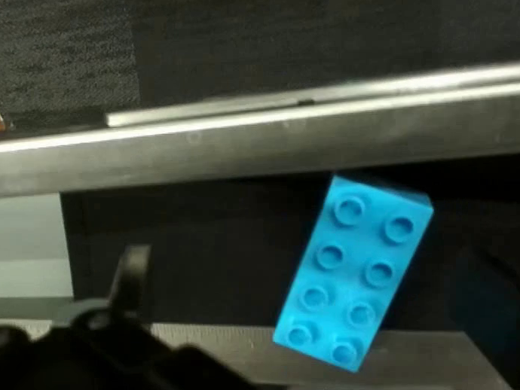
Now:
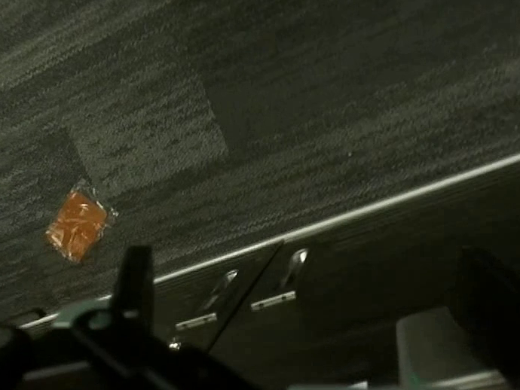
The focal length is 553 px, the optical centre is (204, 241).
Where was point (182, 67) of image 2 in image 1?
[115, 3]
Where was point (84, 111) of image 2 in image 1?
[5, 16]
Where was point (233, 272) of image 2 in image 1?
hidden
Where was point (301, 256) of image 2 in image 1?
hidden
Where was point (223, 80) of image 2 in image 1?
[152, 29]
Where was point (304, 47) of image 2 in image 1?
[235, 21]
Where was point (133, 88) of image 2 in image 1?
[60, 8]
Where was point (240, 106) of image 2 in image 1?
[162, 59]
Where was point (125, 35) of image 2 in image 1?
out of view
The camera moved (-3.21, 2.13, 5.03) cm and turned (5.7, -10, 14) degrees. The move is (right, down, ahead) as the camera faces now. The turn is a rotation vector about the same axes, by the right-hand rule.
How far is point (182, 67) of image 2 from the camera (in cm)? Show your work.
Match in image 1: (115, 3)
Lens distortion: small
Without the rotation = (115, 3) rotated by (-5.7, 10, -14) degrees = (167, 85)
Disparity in y = 85 - 67 = 18 px
Pixels from centre = 85 - 241 = -156 px
Depth = (focal length · move down - pixels from centre · move ahead) / disparity = (553 · 2.13 - (-156) · 5.03) / 18 = (1177.89 - (-784.68)) / 18 = 1962.57 / 18 = 109.0 cm
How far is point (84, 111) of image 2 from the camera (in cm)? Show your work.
Match in image 1: (5, 16)
Lens distortion: small
Without the rotation = (5, 16) rotated by (-5.7, 10, -14) degrees = (74, 126)
Disparity in y = 126 - 111 = 15 px
Pixels from centre = 126 - 241 = -115 px
Depth = (focal length · move down - pixels from centre · move ahead) / disparity = (553 · 2.13 - (-115) · 5.03) / 15 = (1177.89 - (-578.45)) / 15 = 1756.34 / 15 = 117.1 cm
